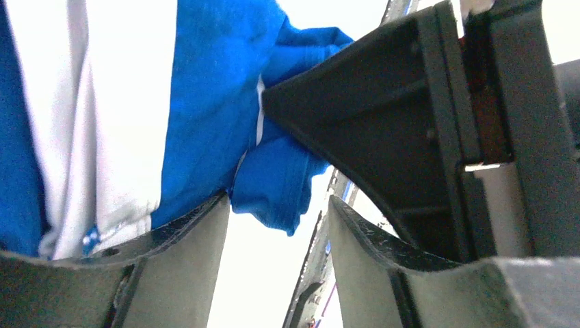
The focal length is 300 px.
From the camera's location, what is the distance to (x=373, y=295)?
2.72 inches

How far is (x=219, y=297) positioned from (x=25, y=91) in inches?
6.14

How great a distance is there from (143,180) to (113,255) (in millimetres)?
26

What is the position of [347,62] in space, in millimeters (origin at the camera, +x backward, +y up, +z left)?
(-113, 40, -22)

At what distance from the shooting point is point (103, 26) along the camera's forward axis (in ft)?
0.250

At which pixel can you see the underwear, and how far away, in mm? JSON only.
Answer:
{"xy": [205, 89], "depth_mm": 109}

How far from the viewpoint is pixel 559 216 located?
2.53 inches

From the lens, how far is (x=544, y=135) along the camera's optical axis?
65 mm

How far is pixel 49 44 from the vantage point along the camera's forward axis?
7.1 cm

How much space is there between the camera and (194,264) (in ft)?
0.319

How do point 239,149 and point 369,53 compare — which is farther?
point 239,149

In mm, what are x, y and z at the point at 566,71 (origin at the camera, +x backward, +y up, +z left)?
(-79, 26, -75)

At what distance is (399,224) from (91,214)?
0.097m

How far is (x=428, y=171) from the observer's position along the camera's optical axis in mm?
98

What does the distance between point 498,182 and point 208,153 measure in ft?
0.323

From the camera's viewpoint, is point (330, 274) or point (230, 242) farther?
point (330, 274)

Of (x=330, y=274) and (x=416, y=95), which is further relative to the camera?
(x=330, y=274)

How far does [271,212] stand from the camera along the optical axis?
0.137 meters
